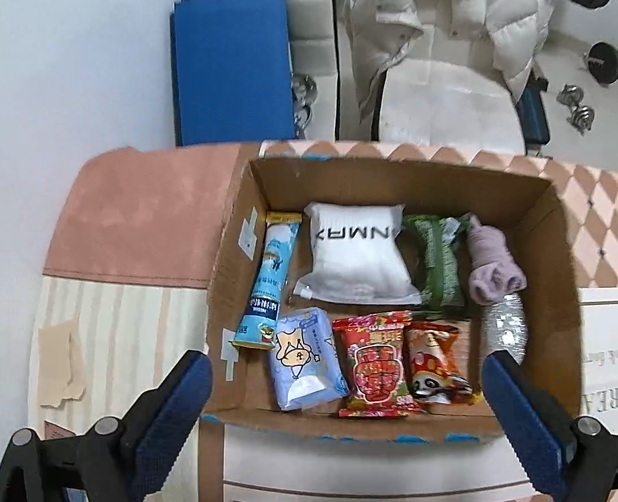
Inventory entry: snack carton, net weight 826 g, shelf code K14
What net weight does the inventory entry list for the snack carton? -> 826 g
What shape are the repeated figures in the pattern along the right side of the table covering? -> Diamonds
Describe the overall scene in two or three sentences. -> An open cardboard box sits on a patterned table covering, holding colourful packets, a white plastic-wrapped package and a rolled lilac cloth. Two dark gripper fingers with blue pads reach in from the bottom corners. Behind the table are a blue panel and a pale seat with a puffy light-coloured garment on it.
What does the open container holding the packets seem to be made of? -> Brown cardboard
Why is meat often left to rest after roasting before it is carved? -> Resting lets the juices settle back through the meat so that less runs out when it is cut.
The point at [167, 16] and the cardboard box at [563, 266]: which is further from the camera? -> point at [167, 16]
Which is farther away in this picture, the point at [542, 262] or the point at [437, 1]? -> point at [437, 1]
